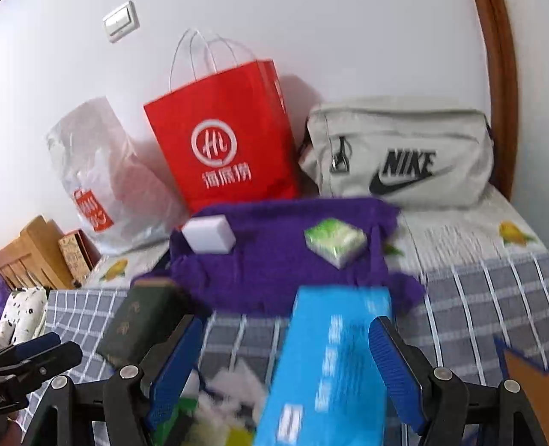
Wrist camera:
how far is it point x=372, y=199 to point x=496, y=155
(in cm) 40.1 cm.
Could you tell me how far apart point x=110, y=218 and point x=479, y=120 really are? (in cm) 71.2 cm.
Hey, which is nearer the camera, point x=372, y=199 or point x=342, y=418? Point x=342, y=418.
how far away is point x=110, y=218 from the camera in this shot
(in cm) 45.0 cm.
